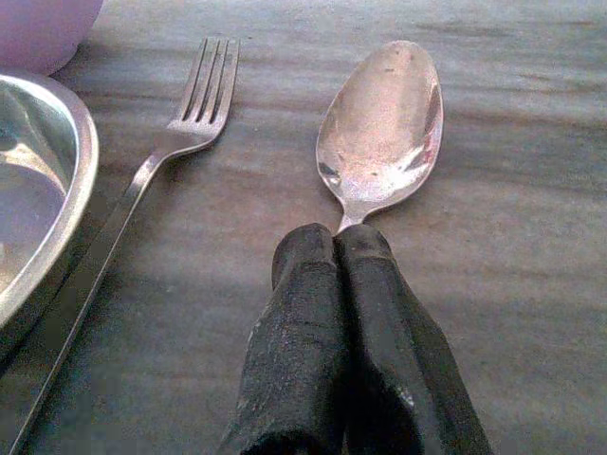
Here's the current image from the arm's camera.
The z-distance from the camera to the fork is five inches.
The z-distance from the camera to the spoon is five inches.
The estimated width of the spoon is two inches.
